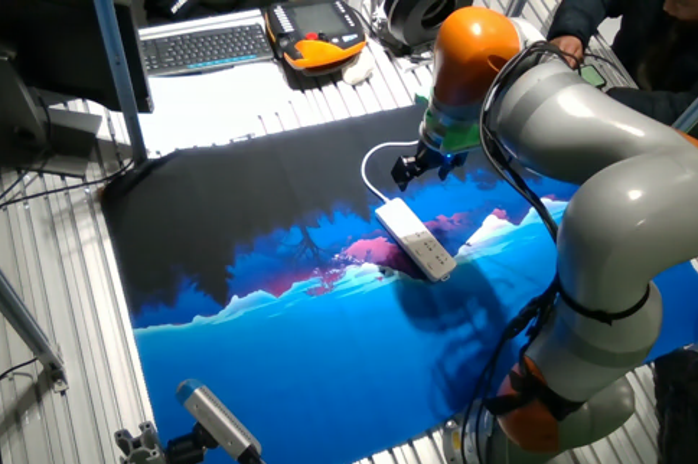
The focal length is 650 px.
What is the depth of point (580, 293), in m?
0.794
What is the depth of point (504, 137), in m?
0.906
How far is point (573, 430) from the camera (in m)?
0.944
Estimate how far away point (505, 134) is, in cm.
89.9
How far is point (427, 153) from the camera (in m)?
1.211
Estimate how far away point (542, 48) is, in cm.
98.8
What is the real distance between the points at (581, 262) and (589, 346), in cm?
16.4
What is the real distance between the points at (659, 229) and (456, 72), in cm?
41.3
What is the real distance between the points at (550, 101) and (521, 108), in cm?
4.0
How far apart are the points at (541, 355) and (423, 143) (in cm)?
46.5
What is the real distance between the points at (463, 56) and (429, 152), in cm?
26.4
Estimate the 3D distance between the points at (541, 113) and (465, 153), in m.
0.431
